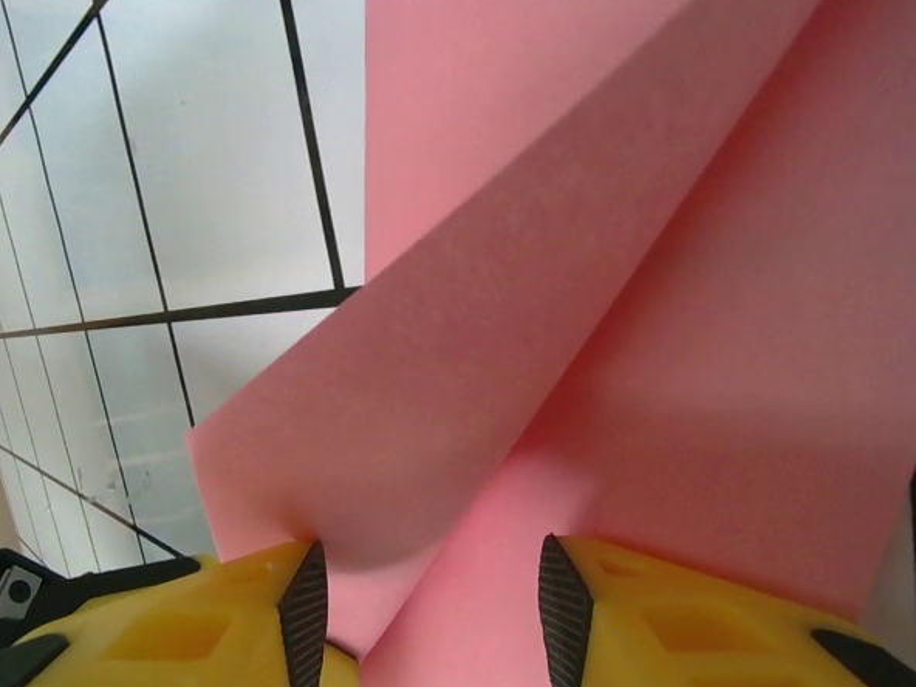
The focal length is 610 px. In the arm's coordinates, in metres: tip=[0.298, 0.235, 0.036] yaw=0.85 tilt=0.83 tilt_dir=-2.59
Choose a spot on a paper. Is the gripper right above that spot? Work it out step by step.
Paper: pixel (622, 277)
Where the gripper would land: (527, 515)
Error right in the picture ~ 0.018 m
Error up in the picture ~ 0.044 m
Picture right, in the arm's axes = (cos(yaw), sin(yaw)) = (cos(0.85), sin(0.85)) = (0.660, 0.751)
Picture up, in the arm's axes = (-sin(yaw), cos(yaw)) = (-0.751, 0.660)
Move = error right * picture right + error up * picture up = 0.018 * (0.660, 0.751) + 0.044 * (-0.751, 0.660) = (-0.021, 0.043) m
New position = tip + move = (0.298, 0.235) + (-0.021, 0.043) = (0.277, 0.278) m
Length of the move = sqrt((-0.021)**2 + 0.043**2) = 0.048 m
Lined up (within 0.02 m)? 0.048 >= 0.02, so no
